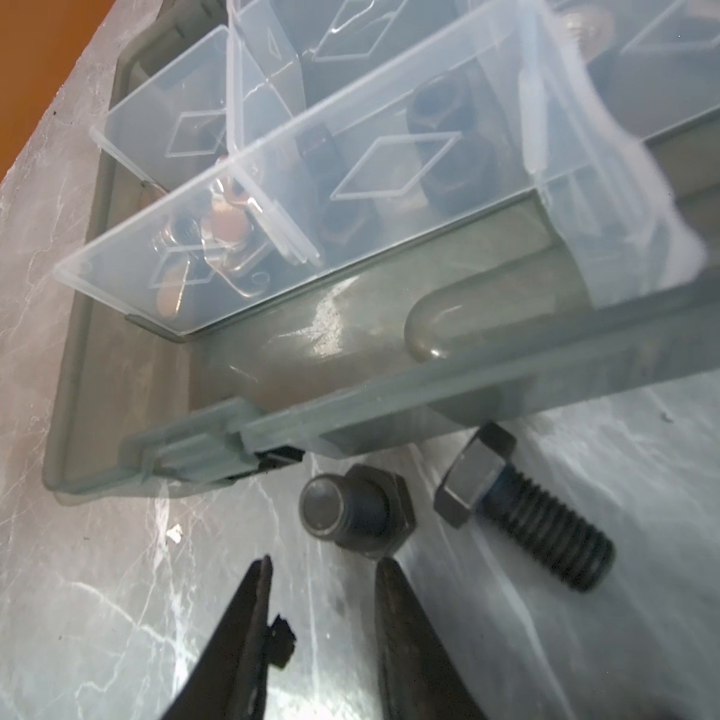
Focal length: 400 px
**How far is the black hex nuts laterally from where the fingertips are, in cm? Round it. Answer in JSON. Count right as positive.**
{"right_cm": 3}

**Determine whether the gripper is lined up with the screws to a tolerance of 3.7 centimetres. Answer in JSON.**
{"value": true}

**What's the approach-axis offset to the black hex nuts from the fingertips, in cm? Round it. Answer in JSON.**
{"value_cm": 5}

**Where does the black hex nuts lie vertically with respect to the gripper's line of approach, according to the wrist camera, in cm? Round it. Answer in JSON. Use signs: + is up.**
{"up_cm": 9}

